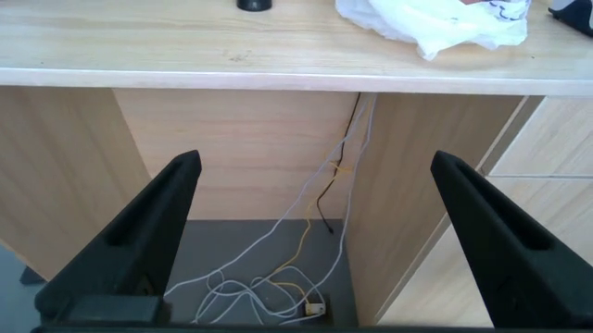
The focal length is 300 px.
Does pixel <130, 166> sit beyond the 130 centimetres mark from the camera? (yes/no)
No.
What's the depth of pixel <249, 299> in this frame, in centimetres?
107.0 centimetres.
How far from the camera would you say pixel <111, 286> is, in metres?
0.070 metres.
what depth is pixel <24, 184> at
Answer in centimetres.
56.3 centimetres.
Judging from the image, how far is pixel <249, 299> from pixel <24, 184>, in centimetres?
74.3 centimetres.
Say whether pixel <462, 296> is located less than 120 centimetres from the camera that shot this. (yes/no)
Yes.
